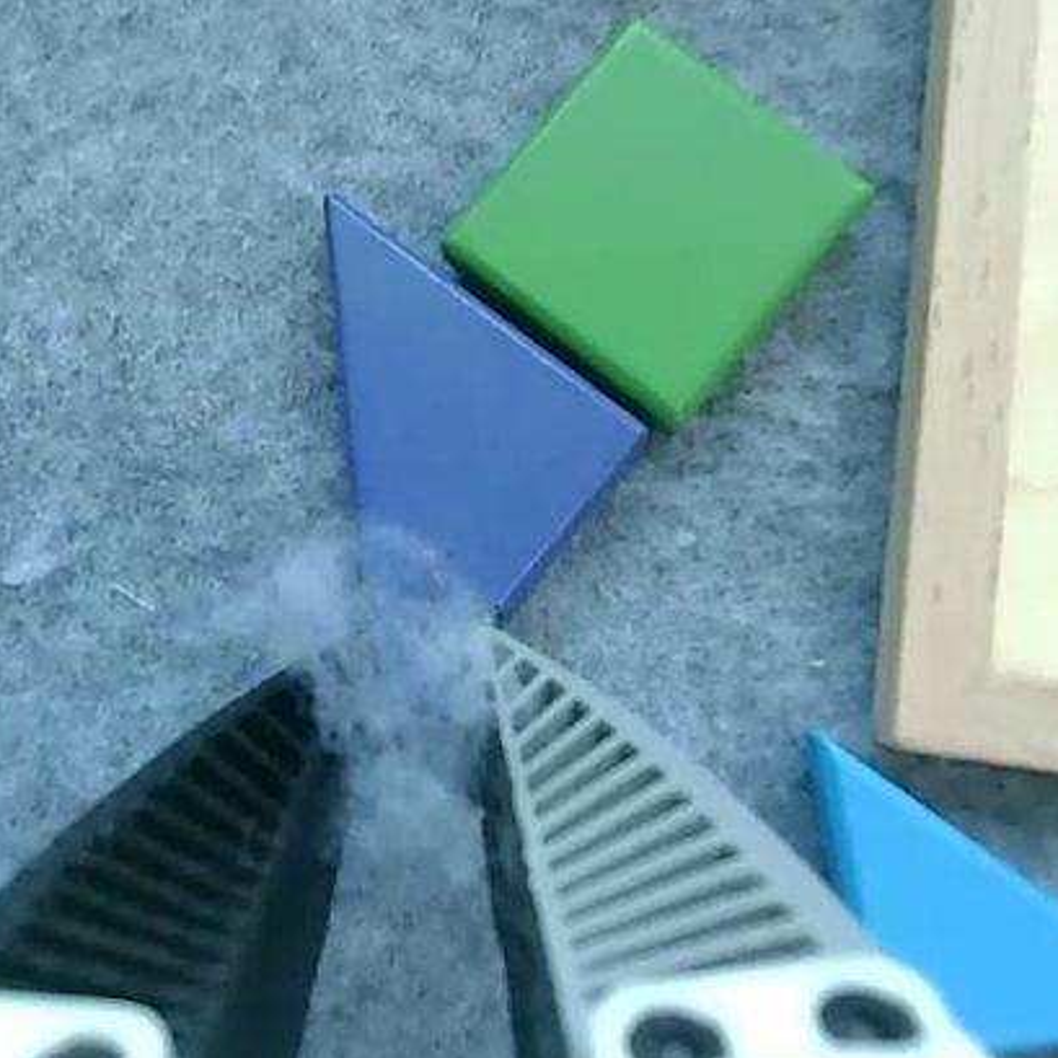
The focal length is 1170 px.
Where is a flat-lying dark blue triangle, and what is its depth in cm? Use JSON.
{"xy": [482, 446], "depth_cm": 12.9}
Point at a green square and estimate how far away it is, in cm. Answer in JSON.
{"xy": [653, 226], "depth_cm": 13.0}
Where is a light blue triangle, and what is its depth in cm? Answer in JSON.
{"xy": [1033, 976], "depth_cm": 11.6}
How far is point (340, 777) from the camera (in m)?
0.11
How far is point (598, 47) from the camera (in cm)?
14.4
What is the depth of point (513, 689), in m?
0.11
